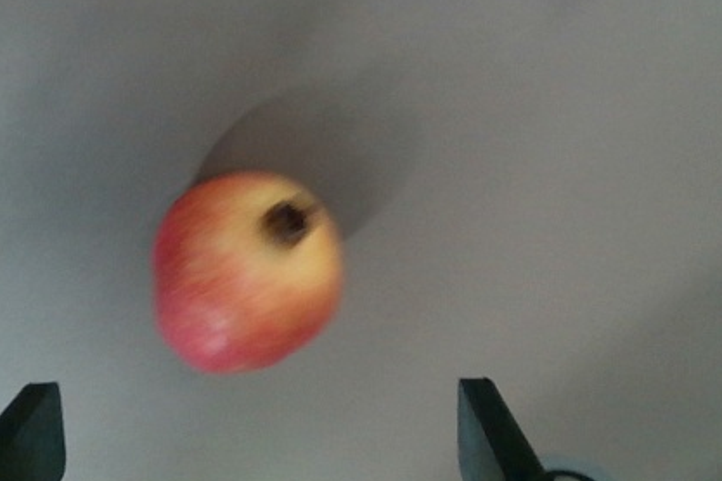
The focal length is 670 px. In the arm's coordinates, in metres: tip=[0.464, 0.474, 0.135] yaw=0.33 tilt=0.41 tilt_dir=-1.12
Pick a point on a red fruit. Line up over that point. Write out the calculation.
Red fruit: at (250, 267)
Where the gripper would land: (259, 131)
Gap right in the image ≈ -0.005 m
Gap up in the image ≈ -0.024 m
Image right, in the arm's axes = (cos(yaw), sin(yaw)) = (cos(0.33), sin(0.33)) = (0.946, 0.324)
Image up, in the arm's axes = (-sin(yaw), cos(yaw)) = (-0.324, 0.946)
Move = gap right · image right + gap up · image up = -0.005 · (0.946, 0.324) + (-0.024) · (-0.324, 0.946) = (0.003, -0.024) m
New position = tip + move = (0.464, 0.474) + (0.003, -0.024) = (0.467, 0.450) m
Length of the move = √(0.003² + (-0.024)²) = 0.024 m
Already lined up (within 0.02 m)? 0.024 ≥ 0.02, so no
